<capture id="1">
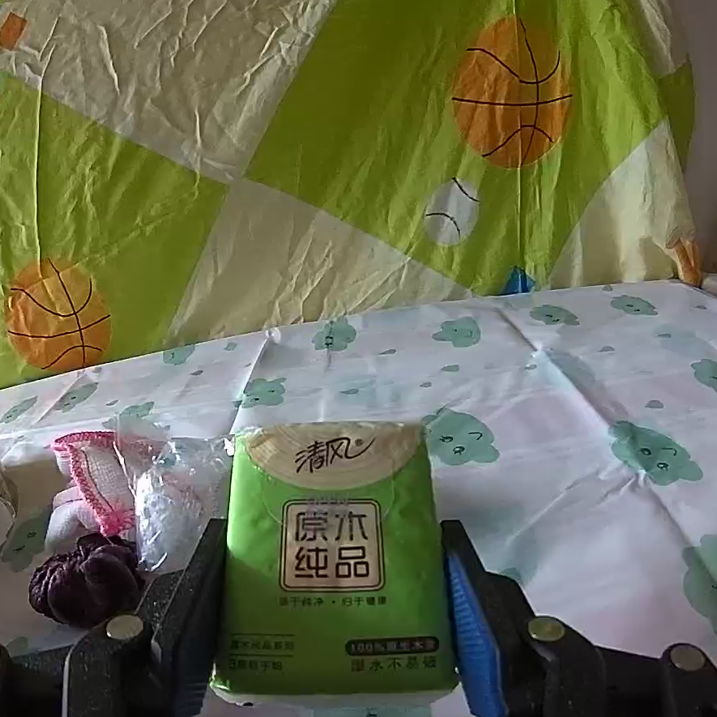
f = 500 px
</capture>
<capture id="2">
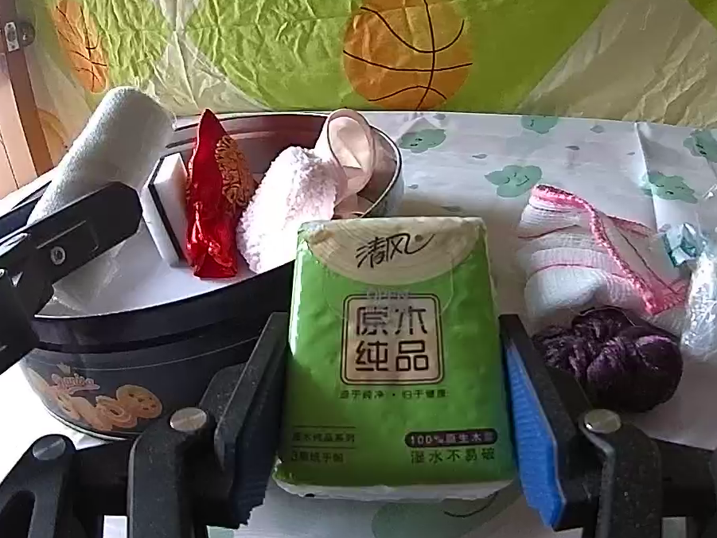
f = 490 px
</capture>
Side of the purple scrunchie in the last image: right.
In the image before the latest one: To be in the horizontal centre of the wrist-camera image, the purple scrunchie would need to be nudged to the right.
